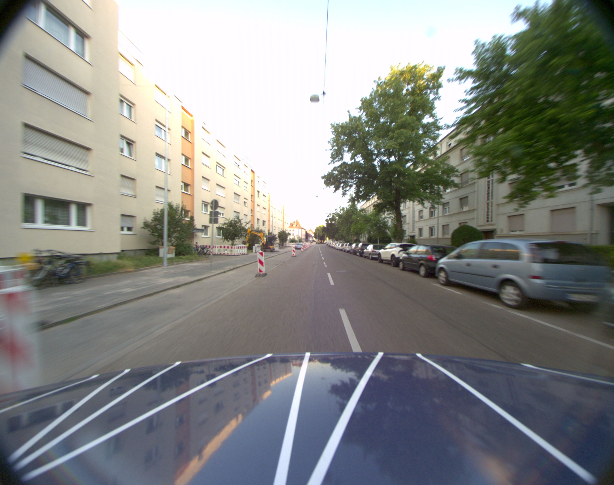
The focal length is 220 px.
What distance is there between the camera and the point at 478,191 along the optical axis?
934 inches

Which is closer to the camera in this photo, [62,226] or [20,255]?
[20,255]

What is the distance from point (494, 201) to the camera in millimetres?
21890

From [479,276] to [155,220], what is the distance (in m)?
18.3

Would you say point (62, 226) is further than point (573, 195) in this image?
No

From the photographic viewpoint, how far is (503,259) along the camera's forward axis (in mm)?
5211

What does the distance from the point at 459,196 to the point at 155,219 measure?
31972 mm

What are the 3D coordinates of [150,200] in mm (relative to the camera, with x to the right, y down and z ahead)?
(-12675, -3519, 17314)

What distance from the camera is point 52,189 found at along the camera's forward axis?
935 cm

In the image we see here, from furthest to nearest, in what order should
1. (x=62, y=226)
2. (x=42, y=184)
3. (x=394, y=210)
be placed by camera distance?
(x=394, y=210) → (x=62, y=226) → (x=42, y=184)

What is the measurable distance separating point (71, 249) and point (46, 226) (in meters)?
1.30

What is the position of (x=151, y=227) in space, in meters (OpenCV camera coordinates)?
(-11.32, -1.25, 15.61)

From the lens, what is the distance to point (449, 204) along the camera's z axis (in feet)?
95.2

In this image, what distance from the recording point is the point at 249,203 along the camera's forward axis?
3783 cm

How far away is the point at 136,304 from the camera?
589cm

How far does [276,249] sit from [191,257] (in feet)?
56.9

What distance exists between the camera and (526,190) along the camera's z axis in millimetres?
8481

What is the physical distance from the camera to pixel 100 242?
1128 centimetres

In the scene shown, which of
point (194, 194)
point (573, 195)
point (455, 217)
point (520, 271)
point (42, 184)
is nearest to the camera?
point (520, 271)

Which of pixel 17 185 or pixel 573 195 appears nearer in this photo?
pixel 17 185

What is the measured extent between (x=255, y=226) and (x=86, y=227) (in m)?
30.3

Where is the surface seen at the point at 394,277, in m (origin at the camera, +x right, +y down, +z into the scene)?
(4.07, 1.53, 10.17)

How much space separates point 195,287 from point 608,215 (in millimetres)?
23867
